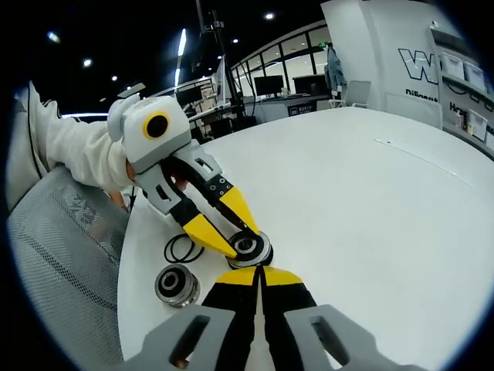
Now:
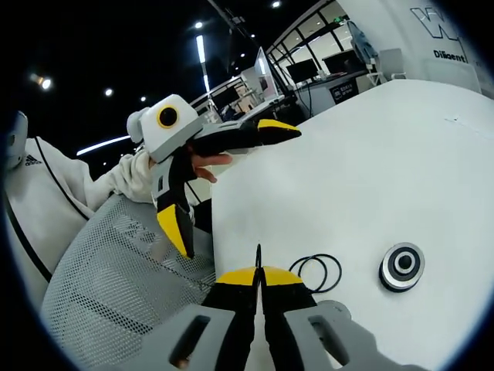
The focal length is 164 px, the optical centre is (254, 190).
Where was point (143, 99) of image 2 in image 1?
[114, 78]
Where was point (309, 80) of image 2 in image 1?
[272, 95]
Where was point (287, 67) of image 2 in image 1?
[255, 78]
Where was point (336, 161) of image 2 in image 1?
[243, 165]
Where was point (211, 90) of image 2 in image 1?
[179, 84]
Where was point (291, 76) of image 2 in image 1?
[256, 88]
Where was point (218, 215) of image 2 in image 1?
[140, 198]
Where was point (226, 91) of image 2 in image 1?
[192, 89]
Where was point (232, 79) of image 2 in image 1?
[202, 78]
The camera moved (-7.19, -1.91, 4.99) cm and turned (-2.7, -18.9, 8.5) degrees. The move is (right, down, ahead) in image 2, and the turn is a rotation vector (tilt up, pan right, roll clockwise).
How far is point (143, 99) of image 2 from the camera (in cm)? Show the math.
Same point in image 1: (114, 78)
Lens distortion: too large to triangulate
Depth ~ 292.2 cm
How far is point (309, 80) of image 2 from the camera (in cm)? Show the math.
Same point in image 1: (272, 95)
Lens distortion: too large to triangulate
Depth ~ 209.3 cm
